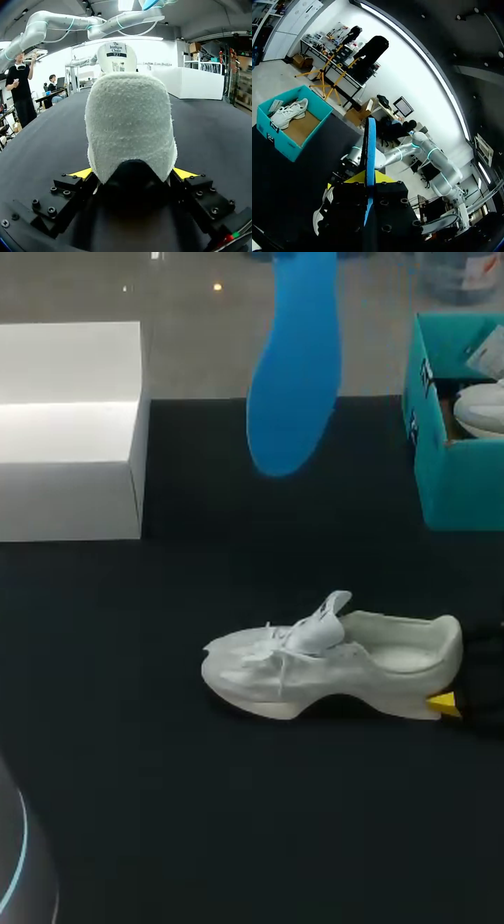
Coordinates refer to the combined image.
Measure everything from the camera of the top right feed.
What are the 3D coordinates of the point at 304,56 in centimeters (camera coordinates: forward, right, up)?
(217.1, -202.7, 200.9)

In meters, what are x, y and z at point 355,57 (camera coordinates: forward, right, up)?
(1.670, -0.375, 1.218)

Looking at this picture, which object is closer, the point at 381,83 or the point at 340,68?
the point at 340,68

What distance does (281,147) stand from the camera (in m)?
0.350

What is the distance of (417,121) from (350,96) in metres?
2.273

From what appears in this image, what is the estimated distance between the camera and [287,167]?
0.362 metres

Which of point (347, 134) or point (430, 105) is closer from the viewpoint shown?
point (347, 134)

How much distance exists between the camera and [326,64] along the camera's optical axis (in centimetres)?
208.6

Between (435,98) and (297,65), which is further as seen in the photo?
(435,98)

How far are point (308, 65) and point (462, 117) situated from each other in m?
5.027

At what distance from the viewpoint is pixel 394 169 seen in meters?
2.657

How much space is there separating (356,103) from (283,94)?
113.26 inches

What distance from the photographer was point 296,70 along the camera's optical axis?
6.756 ft

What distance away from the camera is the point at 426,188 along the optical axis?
132.22 inches

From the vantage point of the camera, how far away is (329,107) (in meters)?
0.687

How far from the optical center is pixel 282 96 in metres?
0.413

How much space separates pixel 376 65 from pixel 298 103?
7.773ft
